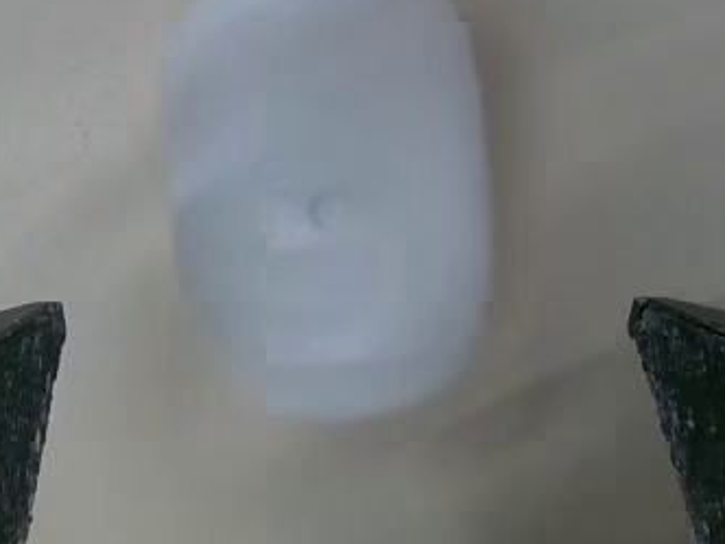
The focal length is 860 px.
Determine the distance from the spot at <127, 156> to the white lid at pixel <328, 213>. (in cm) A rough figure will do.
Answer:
About 3 centimetres, straight-line.
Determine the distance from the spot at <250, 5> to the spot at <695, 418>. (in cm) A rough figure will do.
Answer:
About 8 centimetres, straight-line.
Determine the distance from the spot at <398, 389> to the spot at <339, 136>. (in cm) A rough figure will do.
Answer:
About 4 centimetres, straight-line.
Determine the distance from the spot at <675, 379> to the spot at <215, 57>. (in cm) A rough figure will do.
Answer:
About 7 centimetres, straight-line.
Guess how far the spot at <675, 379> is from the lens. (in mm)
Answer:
96 millimetres, roughly.
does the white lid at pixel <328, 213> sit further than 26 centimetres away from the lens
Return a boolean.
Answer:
False
